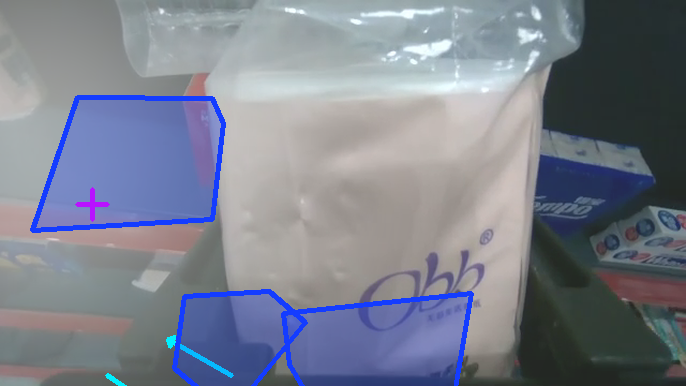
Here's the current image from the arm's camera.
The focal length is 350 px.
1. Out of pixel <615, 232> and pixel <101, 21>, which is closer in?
pixel <101, 21>
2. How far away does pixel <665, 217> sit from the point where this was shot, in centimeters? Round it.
about 40 cm
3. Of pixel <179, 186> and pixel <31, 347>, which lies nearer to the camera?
pixel <179, 186>
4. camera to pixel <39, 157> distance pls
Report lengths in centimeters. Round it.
about 40 cm
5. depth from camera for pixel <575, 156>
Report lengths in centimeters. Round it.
about 35 cm
